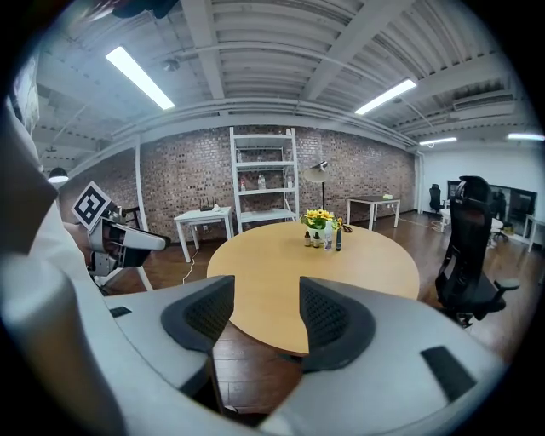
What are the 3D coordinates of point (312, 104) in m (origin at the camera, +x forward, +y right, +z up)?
(1.899, 0.809, 2.039)

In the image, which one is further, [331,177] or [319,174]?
[331,177]

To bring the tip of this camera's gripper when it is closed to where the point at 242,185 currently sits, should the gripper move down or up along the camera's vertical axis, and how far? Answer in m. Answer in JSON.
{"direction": "up", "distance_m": 0.518}

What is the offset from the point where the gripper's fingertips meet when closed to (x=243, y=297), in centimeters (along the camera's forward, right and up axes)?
(24.4, -7.2, -20.6)

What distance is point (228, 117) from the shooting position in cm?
218.3

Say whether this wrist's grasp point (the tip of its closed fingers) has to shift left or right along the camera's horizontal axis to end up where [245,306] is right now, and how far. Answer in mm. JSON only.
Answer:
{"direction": "left", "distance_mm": 61}

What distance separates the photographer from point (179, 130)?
6.792 feet

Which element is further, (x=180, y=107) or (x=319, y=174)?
(x=180, y=107)

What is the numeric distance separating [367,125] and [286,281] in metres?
3.826

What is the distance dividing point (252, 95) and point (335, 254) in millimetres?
3003

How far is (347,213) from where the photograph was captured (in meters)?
2.909

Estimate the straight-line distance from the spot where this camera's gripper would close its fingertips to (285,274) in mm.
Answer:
393

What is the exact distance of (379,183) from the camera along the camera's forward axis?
3029mm

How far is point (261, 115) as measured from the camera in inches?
89.68

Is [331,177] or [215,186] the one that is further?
[331,177]

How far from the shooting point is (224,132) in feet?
7.443

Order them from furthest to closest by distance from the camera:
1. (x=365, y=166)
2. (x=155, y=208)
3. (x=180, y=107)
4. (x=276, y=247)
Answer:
(x=365, y=166) → (x=155, y=208) → (x=180, y=107) → (x=276, y=247)

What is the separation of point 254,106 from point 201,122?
113.9 cm

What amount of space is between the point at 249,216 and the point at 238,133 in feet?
5.580

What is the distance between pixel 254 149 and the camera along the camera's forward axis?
2.357 meters

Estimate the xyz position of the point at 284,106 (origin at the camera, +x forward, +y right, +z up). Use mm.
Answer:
(1983, 286, 2015)

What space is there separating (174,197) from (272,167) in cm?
210.2

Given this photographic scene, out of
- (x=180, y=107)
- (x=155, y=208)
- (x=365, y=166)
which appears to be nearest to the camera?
(x=180, y=107)

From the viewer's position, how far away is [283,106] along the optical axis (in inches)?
78.29

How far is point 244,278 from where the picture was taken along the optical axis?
0.441m

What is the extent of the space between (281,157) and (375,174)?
278.9 centimetres

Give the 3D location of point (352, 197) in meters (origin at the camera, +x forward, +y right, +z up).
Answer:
(2.883, 2.093, 0.413)
